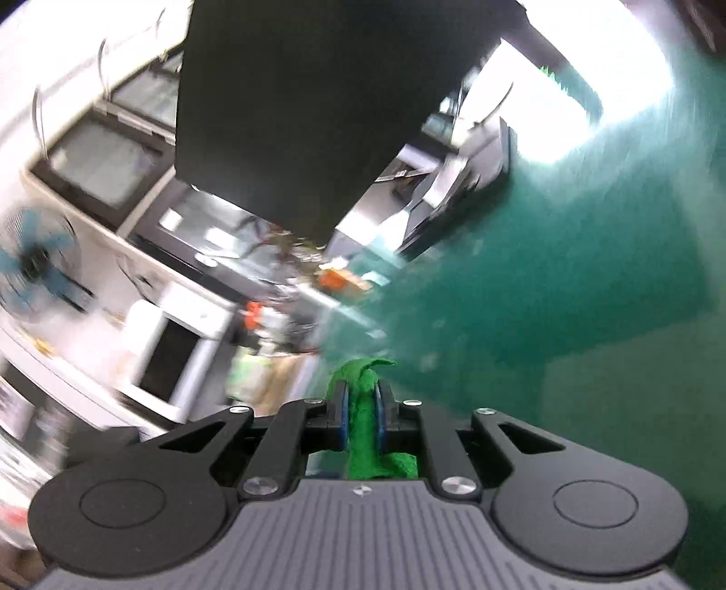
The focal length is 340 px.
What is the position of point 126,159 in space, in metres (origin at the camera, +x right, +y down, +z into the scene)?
(-1.179, -0.746, 1.272)

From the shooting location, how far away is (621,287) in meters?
0.158

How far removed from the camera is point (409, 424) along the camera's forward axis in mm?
94

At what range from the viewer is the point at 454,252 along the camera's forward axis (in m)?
0.378

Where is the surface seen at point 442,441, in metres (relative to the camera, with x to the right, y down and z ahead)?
(0.019, 0.031, 0.073)

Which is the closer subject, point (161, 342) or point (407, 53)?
point (407, 53)

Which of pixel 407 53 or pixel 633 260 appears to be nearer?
pixel 633 260

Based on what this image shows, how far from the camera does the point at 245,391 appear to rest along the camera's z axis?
2.349 feet

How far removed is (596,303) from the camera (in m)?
0.172

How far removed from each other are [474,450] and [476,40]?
0.358 meters

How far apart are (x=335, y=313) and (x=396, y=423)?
0.655m

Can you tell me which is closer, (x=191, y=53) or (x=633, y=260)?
(x=633, y=260)

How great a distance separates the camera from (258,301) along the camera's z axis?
0.858 metres

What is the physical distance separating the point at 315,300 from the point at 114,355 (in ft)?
3.221

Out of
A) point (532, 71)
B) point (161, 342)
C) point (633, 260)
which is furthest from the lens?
point (161, 342)

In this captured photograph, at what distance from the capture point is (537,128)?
0.319m

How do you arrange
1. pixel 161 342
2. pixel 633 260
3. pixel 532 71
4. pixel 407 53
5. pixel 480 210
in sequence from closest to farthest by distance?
pixel 633 260, pixel 407 53, pixel 480 210, pixel 532 71, pixel 161 342

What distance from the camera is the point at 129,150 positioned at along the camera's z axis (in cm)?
129.3

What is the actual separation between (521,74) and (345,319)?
65.2cm

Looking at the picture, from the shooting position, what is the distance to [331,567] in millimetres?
37

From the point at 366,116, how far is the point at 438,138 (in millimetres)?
146

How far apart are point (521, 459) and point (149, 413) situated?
1.208 m

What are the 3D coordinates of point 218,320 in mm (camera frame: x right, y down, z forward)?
(-506, 41, 1129)
